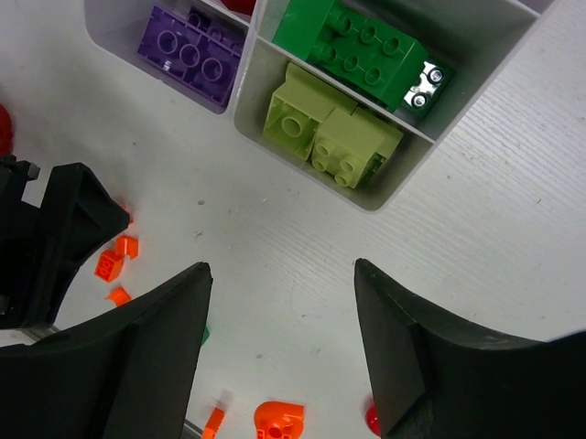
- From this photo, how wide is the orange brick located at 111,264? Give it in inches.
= 0.8
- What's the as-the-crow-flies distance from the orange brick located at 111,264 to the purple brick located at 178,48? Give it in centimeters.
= 19.1
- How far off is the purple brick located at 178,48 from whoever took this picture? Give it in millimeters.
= 215
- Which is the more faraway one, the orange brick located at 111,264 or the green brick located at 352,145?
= orange brick
